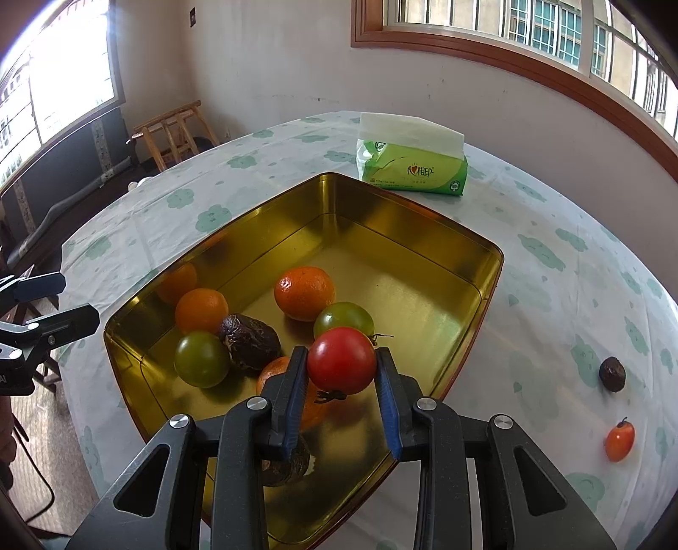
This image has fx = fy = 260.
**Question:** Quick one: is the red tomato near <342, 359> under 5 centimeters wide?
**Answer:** yes

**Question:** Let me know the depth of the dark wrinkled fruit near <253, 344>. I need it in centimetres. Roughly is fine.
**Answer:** approximately 14 centimeters

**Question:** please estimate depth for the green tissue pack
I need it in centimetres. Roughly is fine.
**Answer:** approximately 27 centimeters

